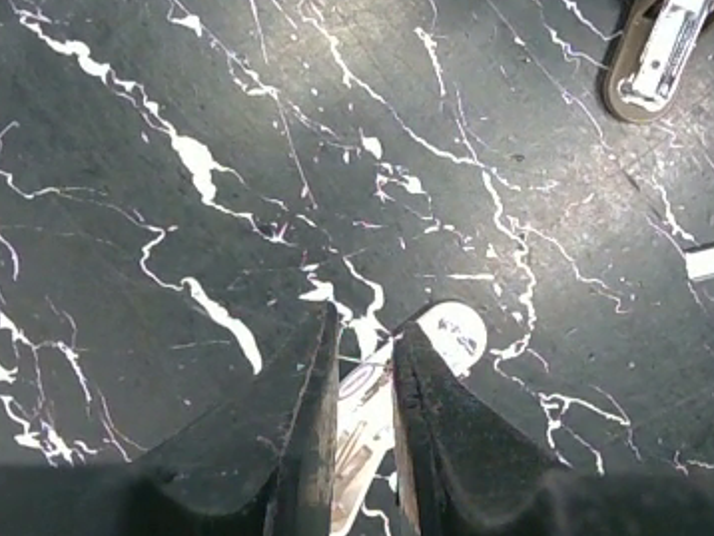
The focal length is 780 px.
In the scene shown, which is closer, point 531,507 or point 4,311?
point 531,507

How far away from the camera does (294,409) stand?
0.10 m

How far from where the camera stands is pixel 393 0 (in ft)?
0.96

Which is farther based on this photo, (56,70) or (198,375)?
(198,375)

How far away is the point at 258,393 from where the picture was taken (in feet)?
0.34

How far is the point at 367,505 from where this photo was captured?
340mm

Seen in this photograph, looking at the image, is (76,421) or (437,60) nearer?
(437,60)

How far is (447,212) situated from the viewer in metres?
0.31

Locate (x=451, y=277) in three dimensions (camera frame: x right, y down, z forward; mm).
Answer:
(39, 4, 318)

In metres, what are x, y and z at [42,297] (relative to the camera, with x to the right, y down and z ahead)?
(-0.126, 0.012, 0.316)

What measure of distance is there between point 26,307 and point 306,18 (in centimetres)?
16.0

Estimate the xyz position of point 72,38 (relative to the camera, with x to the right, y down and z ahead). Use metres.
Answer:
(-0.107, -0.087, 0.294)

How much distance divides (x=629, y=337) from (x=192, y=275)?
0.596ft

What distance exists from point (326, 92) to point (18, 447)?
7.63 inches

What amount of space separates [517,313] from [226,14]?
165mm

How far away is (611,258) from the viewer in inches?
12.52

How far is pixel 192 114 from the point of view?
0.30 metres

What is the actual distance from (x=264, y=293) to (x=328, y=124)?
72 mm

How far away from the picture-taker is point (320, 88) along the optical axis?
300 mm

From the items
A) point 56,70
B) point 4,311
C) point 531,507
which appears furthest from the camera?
point 4,311

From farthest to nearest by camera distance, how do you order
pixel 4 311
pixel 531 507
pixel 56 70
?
pixel 4 311, pixel 56 70, pixel 531 507

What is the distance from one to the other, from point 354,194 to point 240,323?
0.07m

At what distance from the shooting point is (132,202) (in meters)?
0.31
